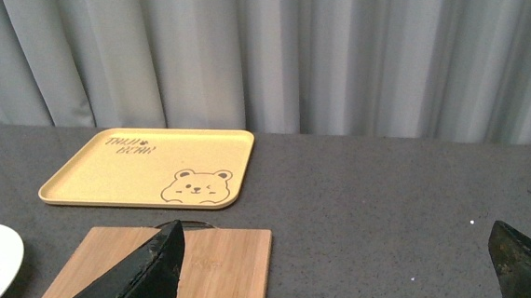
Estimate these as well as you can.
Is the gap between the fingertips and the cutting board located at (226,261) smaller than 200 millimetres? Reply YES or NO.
NO

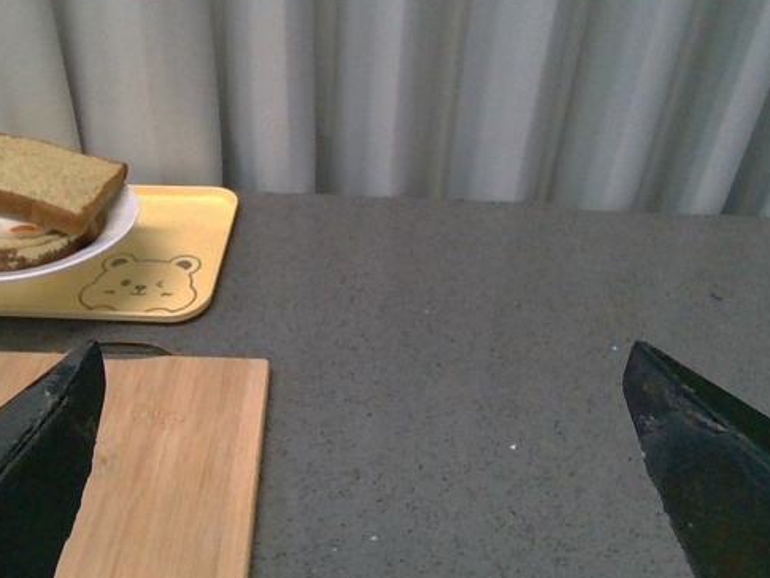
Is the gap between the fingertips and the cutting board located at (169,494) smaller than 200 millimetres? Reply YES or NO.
NO

